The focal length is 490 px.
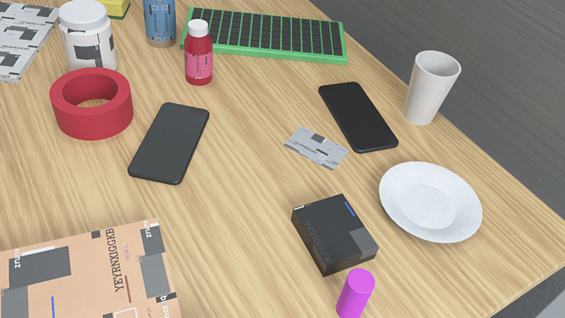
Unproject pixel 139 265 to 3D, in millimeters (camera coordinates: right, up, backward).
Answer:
(-157, -117, -539)

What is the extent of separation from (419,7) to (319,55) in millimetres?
197

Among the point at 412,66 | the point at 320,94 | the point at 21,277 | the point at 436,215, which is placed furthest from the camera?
the point at 412,66

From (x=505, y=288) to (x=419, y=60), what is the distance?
1.176 feet

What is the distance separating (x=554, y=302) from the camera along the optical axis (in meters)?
1.706

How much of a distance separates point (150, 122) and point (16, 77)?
226 mm

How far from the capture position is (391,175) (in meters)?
0.697

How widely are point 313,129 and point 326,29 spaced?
272 mm

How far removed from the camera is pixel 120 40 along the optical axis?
0.877 metres

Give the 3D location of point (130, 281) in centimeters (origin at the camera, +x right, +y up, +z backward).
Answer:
(-16.2, -13.0, -52.6)

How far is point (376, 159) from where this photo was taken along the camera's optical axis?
73.9 centimetres

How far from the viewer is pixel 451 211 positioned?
679 mm

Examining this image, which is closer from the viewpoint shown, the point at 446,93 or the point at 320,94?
the point at 446,93

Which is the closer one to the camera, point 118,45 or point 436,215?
point 436,215

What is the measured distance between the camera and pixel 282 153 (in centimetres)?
72.6

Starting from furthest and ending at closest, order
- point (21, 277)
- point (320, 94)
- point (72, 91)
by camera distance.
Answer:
point (320, 94), point (72, 91), point (21, 277)

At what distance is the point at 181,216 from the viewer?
62.9 cm

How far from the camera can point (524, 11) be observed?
715 millimetres

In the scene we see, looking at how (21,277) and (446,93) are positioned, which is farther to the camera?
(446,93)

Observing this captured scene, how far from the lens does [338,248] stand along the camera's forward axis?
58.8 cm

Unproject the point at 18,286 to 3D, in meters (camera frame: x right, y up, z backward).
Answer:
(-0.272, -0.131, -0.508)

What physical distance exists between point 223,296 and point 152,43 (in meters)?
0.502

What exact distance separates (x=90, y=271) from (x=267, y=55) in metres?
0.502
